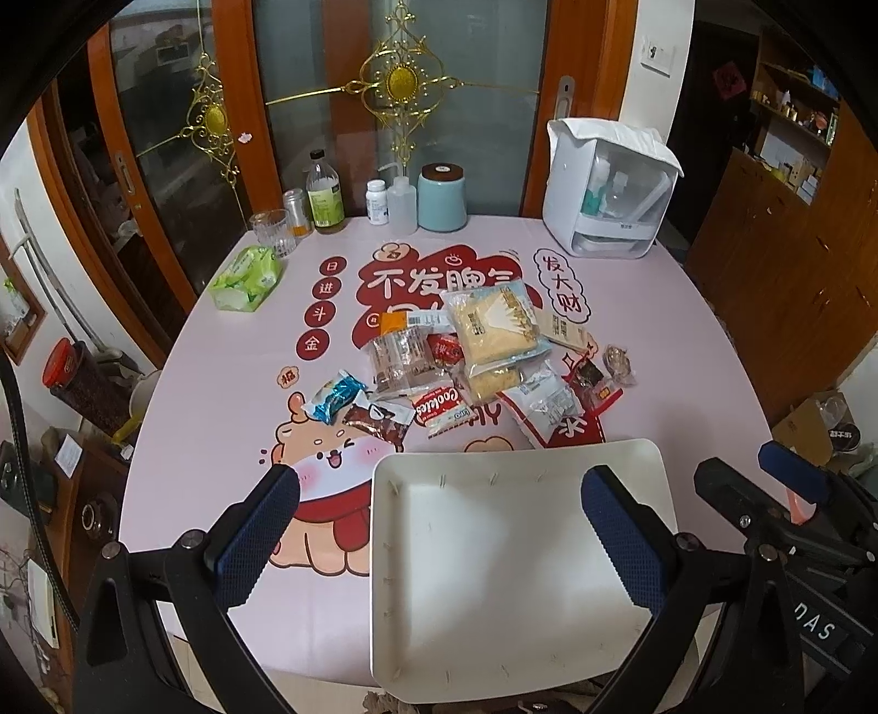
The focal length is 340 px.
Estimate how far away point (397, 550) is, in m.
0.329
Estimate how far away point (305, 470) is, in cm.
38.3
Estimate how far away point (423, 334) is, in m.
0.479
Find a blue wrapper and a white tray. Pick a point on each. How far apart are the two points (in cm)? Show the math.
Blue wrapper: at (339, 390), depth: about 43.2 cm
White tray: at (498, 593), depth: about 30.2 cm
Difference across the image: about 28.9 cm
Depth difference = 43.2 - 30.2 = 13.0 cm
Distance = sqrt(difference across the image^2 + depth difference^2) = sqrt(28.9^2 + 13.0^2) = 31.7 cm
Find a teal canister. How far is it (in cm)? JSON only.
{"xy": [440, 184], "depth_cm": 59.0}
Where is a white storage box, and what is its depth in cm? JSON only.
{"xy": [614, 174], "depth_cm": 50.7}
